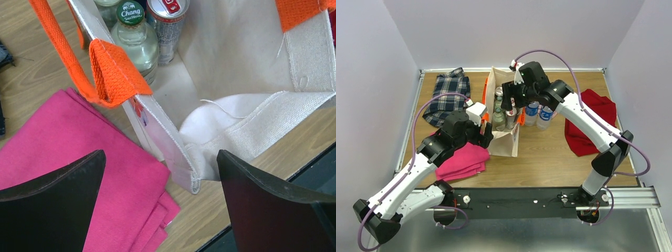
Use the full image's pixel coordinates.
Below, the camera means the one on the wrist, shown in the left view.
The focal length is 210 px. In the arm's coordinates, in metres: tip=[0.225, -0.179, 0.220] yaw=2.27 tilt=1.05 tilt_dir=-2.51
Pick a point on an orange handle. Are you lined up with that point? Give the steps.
Orange handle: at (113, 71)
Going straight down, the gripper lands at: (153, 159)
Error right in the image ~ -0.028 m
Error up in the image ~ 0.043 m
Image right, in the arm's axes = (cos(yaw), sin(yaw)) = (cos(2.27), sin(2.27)) = (-0.644, 0.765)
Image up, in the arm's axes = (-sin(yaw), cos(yaw)) = (-0.765, -0.644)
Move = error right * image right + error up * image up = -0.028 * (-0.644, 0.765) + 0.043 * (-0.765, -0.644) = (-0.015, -0.049) m
Goal = tip + move = (0.225, -0.179) + (-0.015, -0.049) = (0.210, -0.228) m
Distance to move = sqrt((-0.015)**2 + (-0.049)**2) = 0.051 m
Lined up (within 0.02 m)? 0.051 >= 0.02, so no
